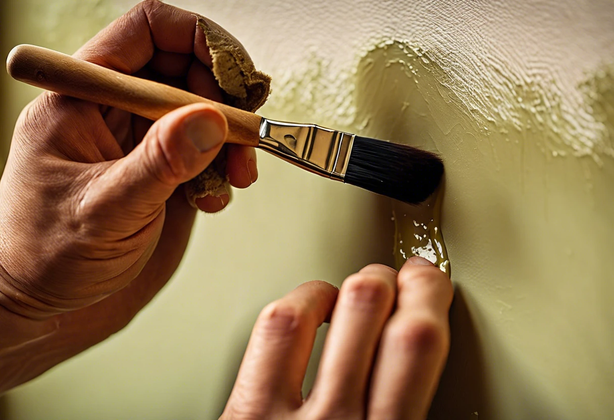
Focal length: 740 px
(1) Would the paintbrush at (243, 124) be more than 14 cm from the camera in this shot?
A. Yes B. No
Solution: A
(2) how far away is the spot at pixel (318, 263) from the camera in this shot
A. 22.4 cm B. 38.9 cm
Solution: B
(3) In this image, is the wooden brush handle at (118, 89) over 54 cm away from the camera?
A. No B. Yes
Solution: A
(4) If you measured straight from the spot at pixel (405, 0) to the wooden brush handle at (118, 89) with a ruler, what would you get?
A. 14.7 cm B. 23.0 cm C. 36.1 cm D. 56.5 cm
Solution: A
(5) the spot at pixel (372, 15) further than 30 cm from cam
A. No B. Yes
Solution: B
